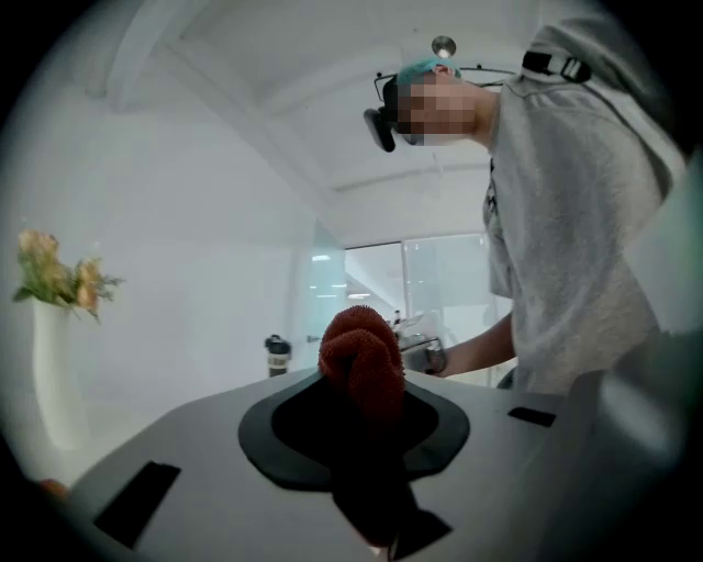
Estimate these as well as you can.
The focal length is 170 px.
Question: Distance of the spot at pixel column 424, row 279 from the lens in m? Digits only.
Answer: 2.16

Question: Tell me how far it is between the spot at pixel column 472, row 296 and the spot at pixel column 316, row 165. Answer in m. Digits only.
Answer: 2.76

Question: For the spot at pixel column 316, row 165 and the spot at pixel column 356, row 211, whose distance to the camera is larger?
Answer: spot at pixel column 356, row 211

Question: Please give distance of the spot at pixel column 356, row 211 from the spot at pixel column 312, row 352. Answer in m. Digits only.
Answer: 2.06

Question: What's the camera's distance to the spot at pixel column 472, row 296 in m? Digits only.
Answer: 1.92

